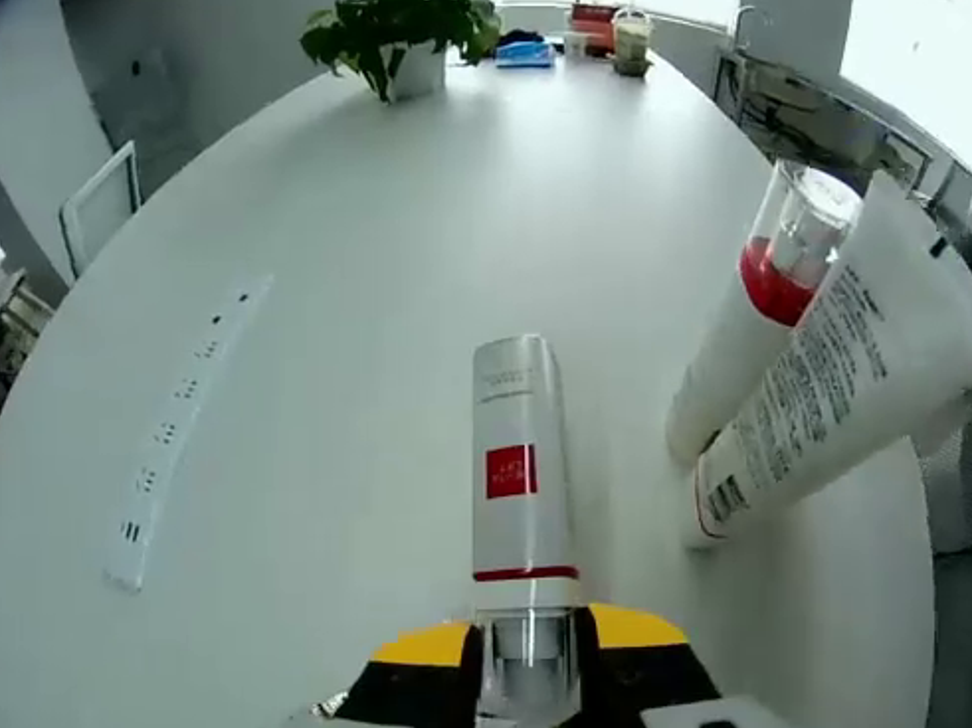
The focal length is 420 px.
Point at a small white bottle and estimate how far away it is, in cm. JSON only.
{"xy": [525, 574], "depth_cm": 10.5}
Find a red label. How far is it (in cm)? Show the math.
Location: (507, 465)
Edge pixels: (486, 473), (535, 468)
Apparent size = sqrt((535 - 486)^2 + (473 - 468)^2) = 49 px
Actual size: about 1.5 cm
Distance from the camera = focal length * actual size / apparent size = 420 * 1.5 / 49 = 12.9 cm
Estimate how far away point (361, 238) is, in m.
0.353
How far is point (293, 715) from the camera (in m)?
0.163
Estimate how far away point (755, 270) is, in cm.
12.5
